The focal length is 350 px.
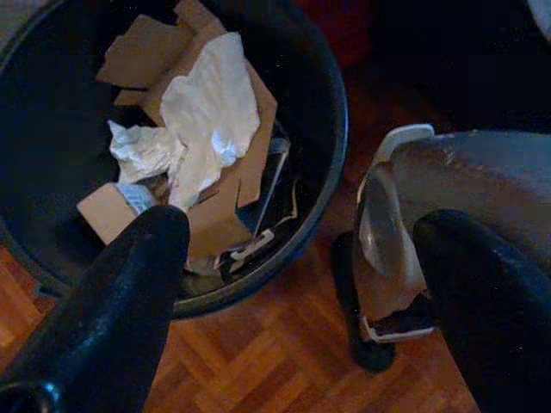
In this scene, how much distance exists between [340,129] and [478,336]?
6.72 inches

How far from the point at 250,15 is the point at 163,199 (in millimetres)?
206

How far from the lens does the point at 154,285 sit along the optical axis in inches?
2.88

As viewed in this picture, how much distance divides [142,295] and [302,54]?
23.6 cm

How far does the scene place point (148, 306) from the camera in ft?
0.23

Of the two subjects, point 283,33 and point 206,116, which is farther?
point 206,116

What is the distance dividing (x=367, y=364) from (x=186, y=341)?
250mm

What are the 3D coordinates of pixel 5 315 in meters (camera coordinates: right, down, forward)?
(-0.394, 0.157, 0.495)

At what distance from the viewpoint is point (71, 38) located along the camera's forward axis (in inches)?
10.62

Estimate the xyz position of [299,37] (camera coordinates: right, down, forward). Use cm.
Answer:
(1.3, -12.3, 25.4)

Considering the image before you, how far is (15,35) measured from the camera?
0.793ft

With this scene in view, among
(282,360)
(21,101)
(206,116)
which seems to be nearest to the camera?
(21,101)

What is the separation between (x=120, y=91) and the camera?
1.096 ft

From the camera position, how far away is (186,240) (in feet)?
0.33

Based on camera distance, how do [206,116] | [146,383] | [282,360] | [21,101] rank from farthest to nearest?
[282,360]
[206,116]
[21,101]
[146,383]

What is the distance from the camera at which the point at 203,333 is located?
49.0 cm

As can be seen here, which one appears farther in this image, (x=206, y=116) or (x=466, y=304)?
(x=206, y=116)

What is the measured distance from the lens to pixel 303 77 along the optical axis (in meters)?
0.27

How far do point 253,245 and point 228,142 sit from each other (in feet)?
0.29

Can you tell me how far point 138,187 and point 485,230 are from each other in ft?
1.05

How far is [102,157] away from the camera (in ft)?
1.16

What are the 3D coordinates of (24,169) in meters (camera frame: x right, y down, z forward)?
(-0.193, -0.028, 0.261)

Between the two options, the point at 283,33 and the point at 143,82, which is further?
the point at 143,82
